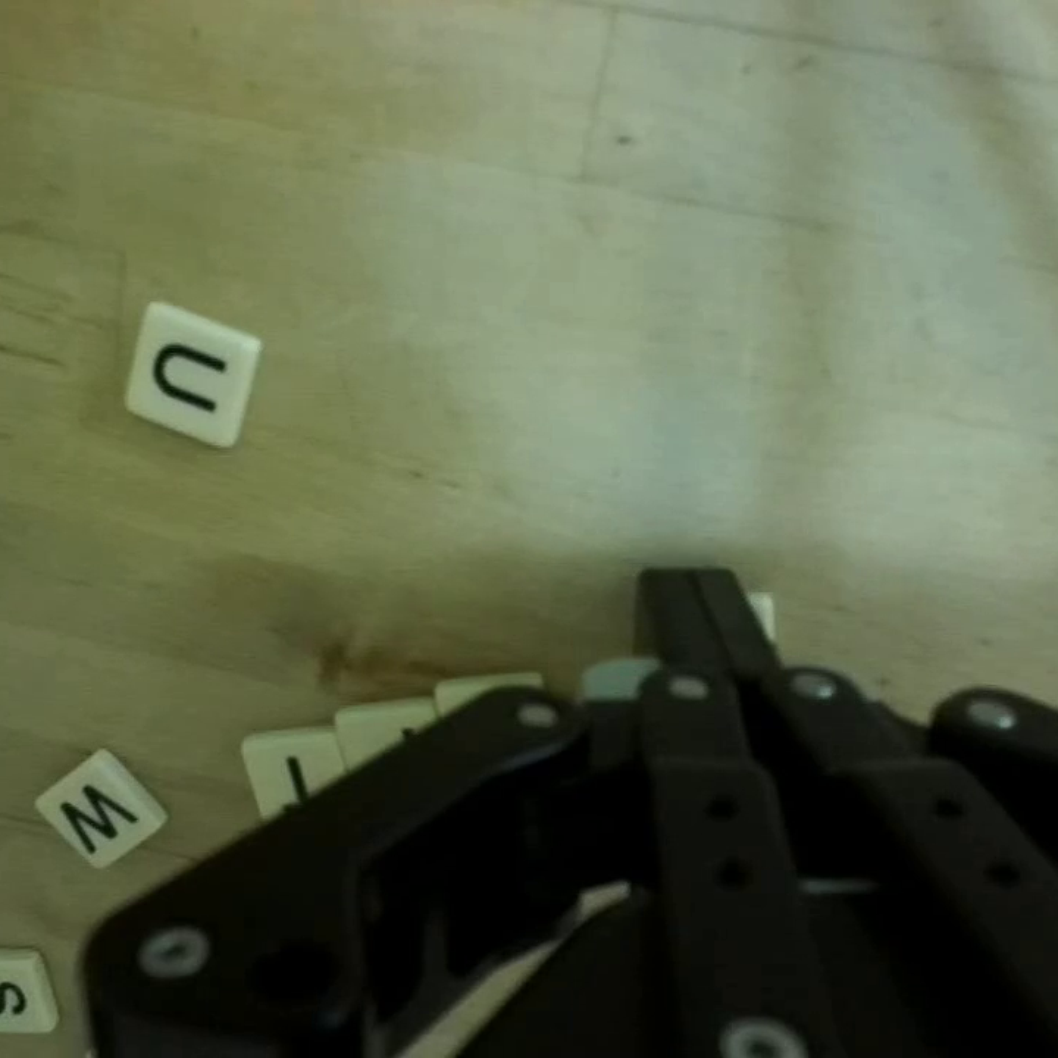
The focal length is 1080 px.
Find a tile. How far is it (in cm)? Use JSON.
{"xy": [97, 805], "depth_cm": 20.3}
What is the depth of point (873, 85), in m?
0.146
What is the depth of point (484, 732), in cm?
11.6
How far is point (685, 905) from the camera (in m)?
0.083
